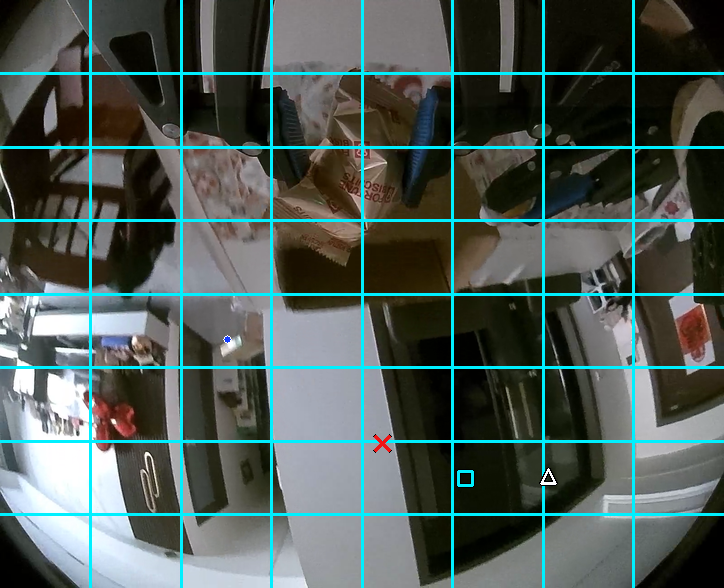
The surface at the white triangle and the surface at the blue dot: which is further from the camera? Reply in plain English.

Of the pair the surface at the white triangle and the surface at the blue dot, the one farther out is the surface at the blue dot.

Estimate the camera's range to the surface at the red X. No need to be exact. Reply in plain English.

The surface at the red X lies at roughly 120 cm from the camera.

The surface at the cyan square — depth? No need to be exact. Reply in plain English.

Seen from the camera, the surface at the cyan square lies at a depth of 126 cm.

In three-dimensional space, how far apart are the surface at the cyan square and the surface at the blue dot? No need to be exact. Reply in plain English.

The direct distance between the surface at the cyan square and the surface at the blue dot works out to 287 cm.

